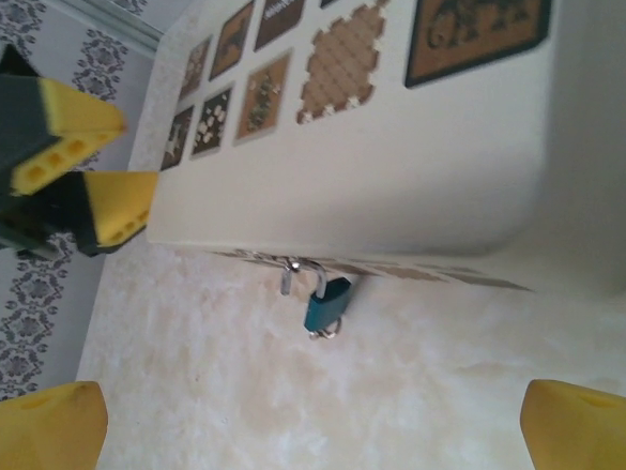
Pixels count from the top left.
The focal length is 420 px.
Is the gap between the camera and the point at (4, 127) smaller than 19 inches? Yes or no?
Yes.
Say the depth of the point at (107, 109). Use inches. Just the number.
8.7
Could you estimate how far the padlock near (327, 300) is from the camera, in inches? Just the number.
8.4
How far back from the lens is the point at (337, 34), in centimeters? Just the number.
15.3
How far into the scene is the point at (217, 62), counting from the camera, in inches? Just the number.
9.5
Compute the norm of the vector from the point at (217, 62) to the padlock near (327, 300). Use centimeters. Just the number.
14.8
